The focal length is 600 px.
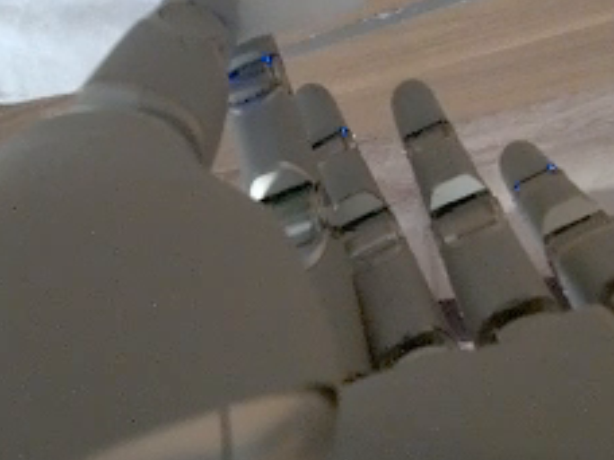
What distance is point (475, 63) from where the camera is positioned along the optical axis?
0.364 m

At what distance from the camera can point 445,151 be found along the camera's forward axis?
150 millimetres

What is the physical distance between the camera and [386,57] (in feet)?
1.087

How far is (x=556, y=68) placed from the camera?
40.0 centimetres

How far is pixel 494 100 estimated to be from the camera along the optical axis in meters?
0.462

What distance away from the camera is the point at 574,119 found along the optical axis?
0.475 metres
